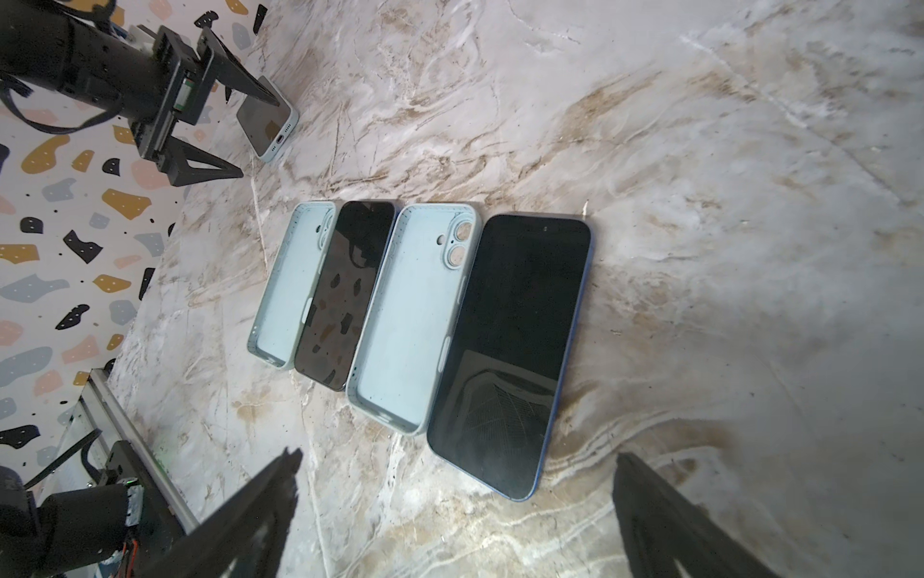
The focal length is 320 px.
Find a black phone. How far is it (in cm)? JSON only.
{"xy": [495, 400], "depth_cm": 18.5}
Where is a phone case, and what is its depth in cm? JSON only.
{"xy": [402, 348], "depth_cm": 23.3}
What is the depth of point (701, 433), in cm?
14.4
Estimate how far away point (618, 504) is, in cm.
9.2
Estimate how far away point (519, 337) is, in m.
0.188
